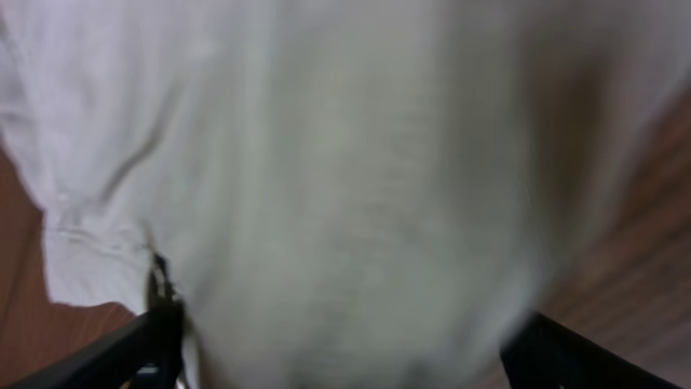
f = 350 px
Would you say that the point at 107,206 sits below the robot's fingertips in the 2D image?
no
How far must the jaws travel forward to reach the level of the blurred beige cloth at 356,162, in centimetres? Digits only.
7.9
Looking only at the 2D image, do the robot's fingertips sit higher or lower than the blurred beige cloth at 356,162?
lower
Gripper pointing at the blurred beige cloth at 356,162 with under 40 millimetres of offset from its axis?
yes
